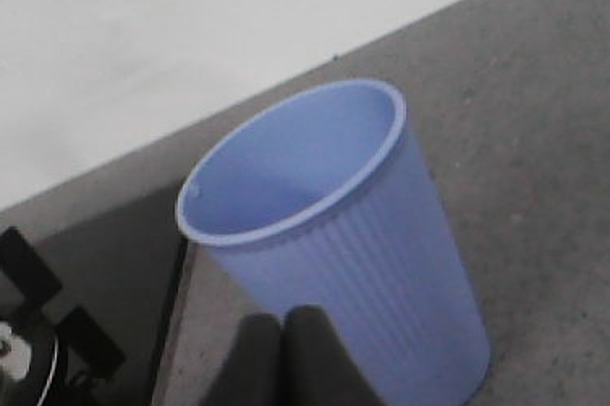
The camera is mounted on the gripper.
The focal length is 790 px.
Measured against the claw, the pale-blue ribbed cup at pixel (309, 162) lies right.
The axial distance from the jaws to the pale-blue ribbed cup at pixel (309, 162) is 17.2 cm.
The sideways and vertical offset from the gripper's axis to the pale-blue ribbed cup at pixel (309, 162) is 1.0 cm right and 3.4 cm down.
